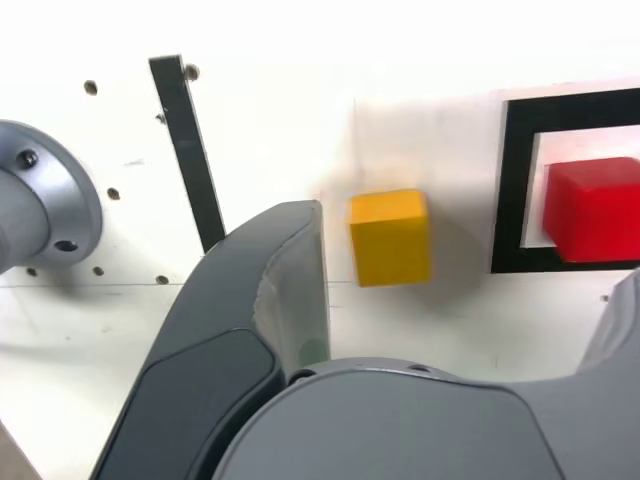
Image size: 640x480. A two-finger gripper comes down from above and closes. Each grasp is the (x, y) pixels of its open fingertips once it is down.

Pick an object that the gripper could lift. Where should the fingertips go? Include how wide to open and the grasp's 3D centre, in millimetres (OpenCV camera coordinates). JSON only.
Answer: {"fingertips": [[337, 234], [443, 223]], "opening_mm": 63, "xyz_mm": [43, -7, 234]}

